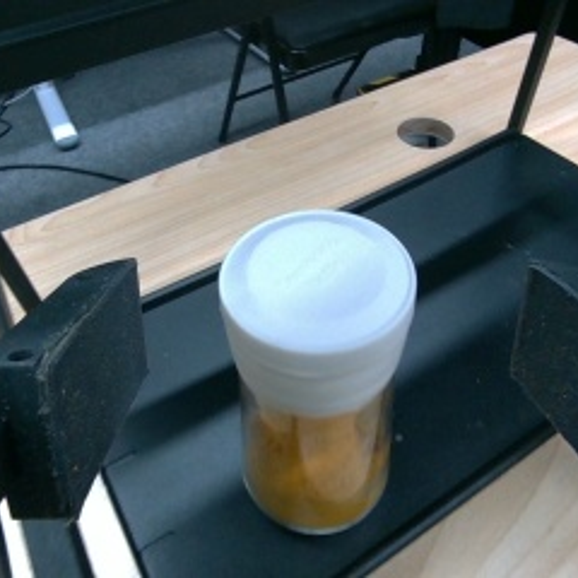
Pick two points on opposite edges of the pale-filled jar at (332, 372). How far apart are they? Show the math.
True size ≈ 4.6 cm
Edges: (239, 372), (393, 372)
Size in pixels = 393 − 239 = 154 px
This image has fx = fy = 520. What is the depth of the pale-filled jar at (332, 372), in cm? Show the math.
Distance = focal length × true size / size in pixels = 520 × 4.6 / 154 = 15.5 cm
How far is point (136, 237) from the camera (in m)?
0.390
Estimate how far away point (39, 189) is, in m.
1.466
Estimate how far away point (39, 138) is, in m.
1.631
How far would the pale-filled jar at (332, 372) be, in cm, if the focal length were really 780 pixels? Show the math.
Distance = focal length × true size / size in pixels = 780 × 4.6 / 154 = 23.3 cm
